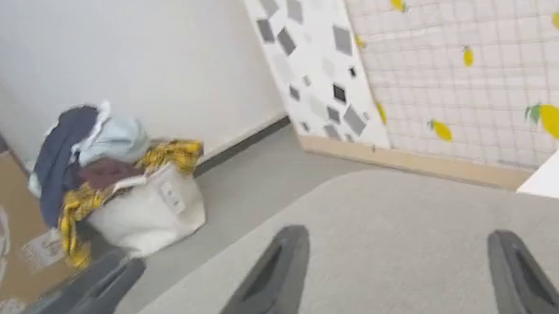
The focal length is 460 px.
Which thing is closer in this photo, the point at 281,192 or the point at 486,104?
the point at 486,104

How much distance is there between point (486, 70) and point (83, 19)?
58.92 inches

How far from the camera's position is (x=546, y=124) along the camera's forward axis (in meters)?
0.928

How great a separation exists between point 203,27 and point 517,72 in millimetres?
1470

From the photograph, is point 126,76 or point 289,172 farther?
point 126,76

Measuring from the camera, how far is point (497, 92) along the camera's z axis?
3.287ft

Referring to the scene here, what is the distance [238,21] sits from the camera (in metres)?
2.167

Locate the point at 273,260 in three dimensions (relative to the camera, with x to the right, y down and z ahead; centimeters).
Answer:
(-0.1, 2.2, 9.8)

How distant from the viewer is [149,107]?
2.054 m

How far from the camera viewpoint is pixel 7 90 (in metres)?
1.812

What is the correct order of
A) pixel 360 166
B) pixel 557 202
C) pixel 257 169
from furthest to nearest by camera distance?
pixel 257 169 → pixel 360 166 → pixel 557 202

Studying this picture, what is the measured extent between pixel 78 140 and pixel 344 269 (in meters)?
1.315

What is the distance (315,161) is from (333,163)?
0.353 feet

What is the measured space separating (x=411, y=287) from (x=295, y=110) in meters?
1.448

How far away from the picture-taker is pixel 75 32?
1890 mm

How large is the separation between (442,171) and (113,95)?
1.327 m

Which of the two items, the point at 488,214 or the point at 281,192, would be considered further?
the point at 281,192

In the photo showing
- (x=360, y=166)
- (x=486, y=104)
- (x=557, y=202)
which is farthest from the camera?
(x=360, y=166)

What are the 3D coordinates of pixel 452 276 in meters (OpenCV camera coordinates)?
(0.157, 0.109, 0.392)

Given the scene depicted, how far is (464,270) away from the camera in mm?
392

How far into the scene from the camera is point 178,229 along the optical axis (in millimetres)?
1661

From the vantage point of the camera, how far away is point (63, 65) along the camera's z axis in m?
1.888

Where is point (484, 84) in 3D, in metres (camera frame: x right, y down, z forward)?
(0.477, -0.175, 1.022)
